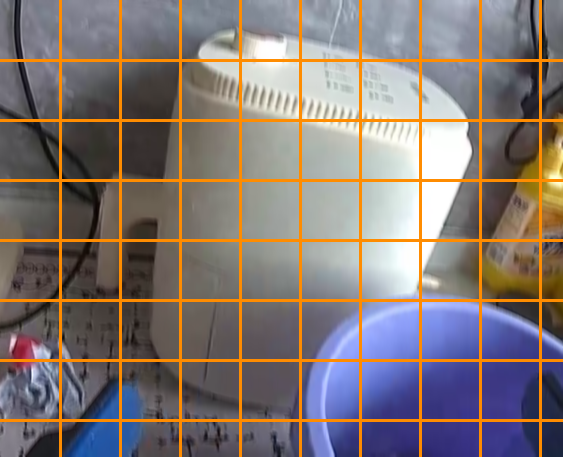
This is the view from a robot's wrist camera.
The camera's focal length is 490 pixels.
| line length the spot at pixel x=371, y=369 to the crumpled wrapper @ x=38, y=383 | 8.9 inches |
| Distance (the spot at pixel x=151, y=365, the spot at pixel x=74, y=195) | 8.3 inches |
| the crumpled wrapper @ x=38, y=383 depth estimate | 11.8 inches |
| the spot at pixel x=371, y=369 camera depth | 10.8 inches |
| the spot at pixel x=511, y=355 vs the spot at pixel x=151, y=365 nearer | the spot at pixel x=511, y=355 |
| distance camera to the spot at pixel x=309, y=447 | 7.1 inches |
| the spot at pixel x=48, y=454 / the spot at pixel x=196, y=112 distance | 8.8 inches |
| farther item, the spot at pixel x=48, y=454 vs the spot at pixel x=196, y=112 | the spot at pixel x=196, y=112 |
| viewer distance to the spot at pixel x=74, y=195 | 19.4 inches |
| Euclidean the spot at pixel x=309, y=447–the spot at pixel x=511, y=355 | 6.6 inches |
